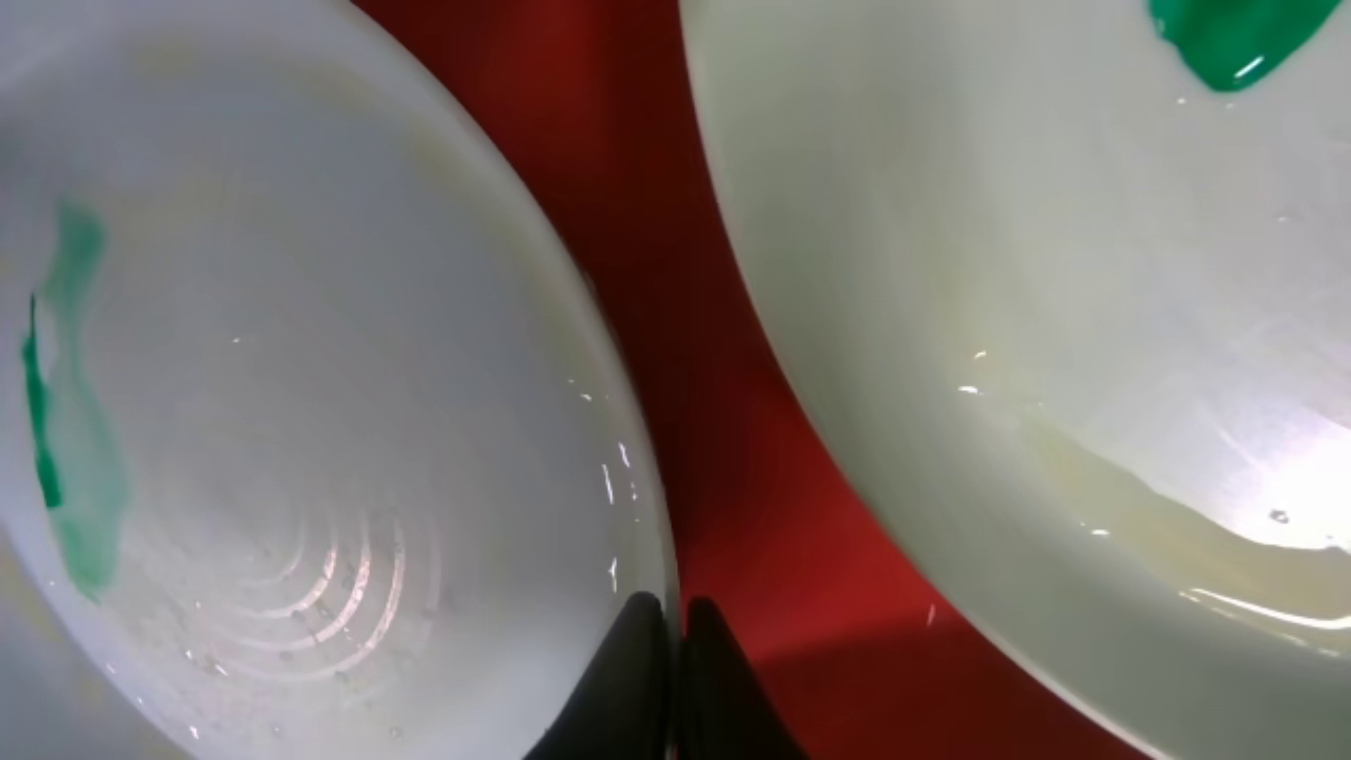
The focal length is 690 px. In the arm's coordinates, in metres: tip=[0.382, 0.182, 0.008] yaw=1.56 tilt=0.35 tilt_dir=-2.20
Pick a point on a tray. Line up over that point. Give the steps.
Tray: pixel (739, 465)
Going straight down, the gripper lands at: (695, 577)
Offset right in the image ≈ 0.006 m
Offset up in the image ≈ 0.019 m
Image right, in the arm's axes = (cos(yaw), sin(yaw)) = (cos(1.56), sin(1.56)) = (0.011, 1.000)
Image up, in the arm's axes = (-sin(yaw), cos(yaw)) = (-1.000, 0.011)
Move = offset right × image right + offset up × image up = 0.006 × (0.011, 1.000) + 0.019 × (-1.000, 0.011) = (-0.019, 0.006) m
Goal = tip + move = (0.382, 0.182) + (-0.019, 0.006) = (0.363, 0.188) m
Distance to move = √((-0.019)² + 0.006²) = 0.01992 m
Lined up before the move (within 0.02 m)? 0.01992 < 0.02, so yes
